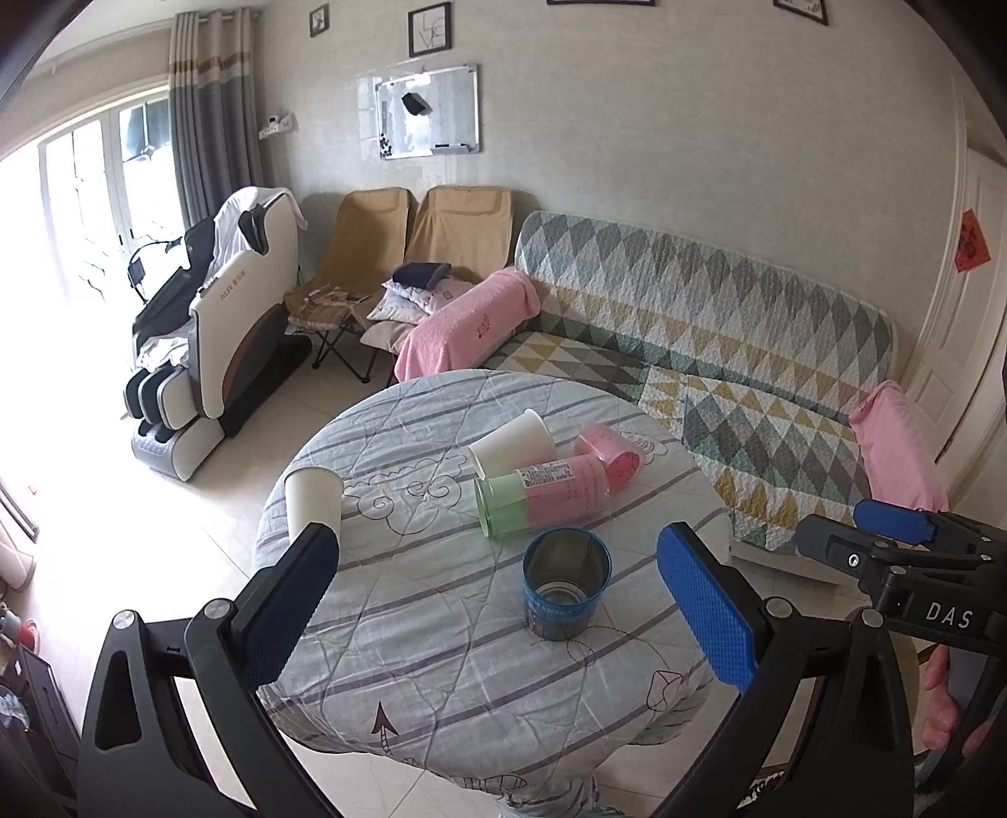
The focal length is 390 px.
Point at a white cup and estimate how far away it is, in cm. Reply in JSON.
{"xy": [513, 443], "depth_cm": 43.8}
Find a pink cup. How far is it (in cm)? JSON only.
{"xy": [607, 447], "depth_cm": 42.5}
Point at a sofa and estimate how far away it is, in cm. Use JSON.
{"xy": [723, 340], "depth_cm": 117.4}
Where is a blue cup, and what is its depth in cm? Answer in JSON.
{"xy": [566, 592], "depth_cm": 33.6}
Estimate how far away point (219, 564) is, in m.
1.050
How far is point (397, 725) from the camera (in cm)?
24.2
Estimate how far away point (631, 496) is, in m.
0.436
